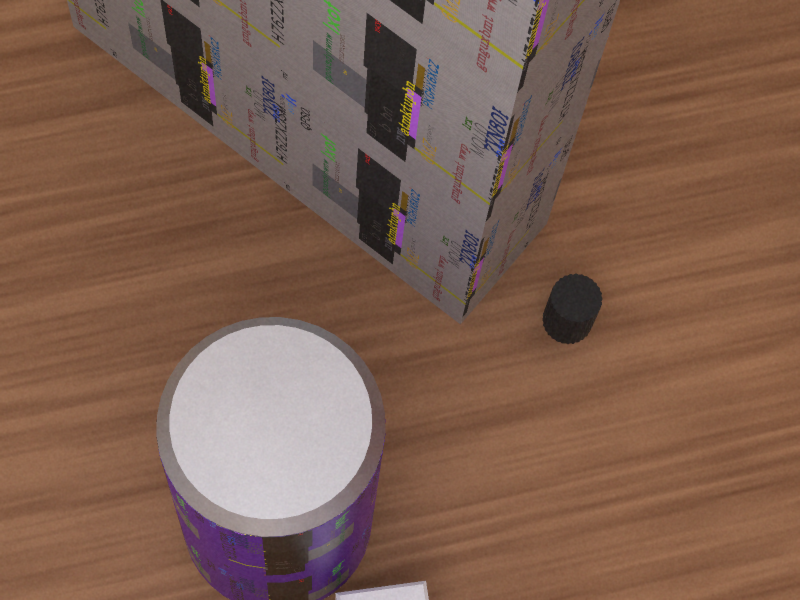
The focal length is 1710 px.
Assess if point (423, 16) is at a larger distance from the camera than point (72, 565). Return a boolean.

false

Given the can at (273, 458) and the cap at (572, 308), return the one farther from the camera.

The cap sits farther back.

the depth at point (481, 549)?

About 60.3 cm from the camera.

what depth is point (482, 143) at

Around 50.0 cm.

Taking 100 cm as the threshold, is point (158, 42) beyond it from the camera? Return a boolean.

false

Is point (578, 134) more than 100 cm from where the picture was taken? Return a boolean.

false

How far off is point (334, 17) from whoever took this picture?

50.2 cm from the camera.

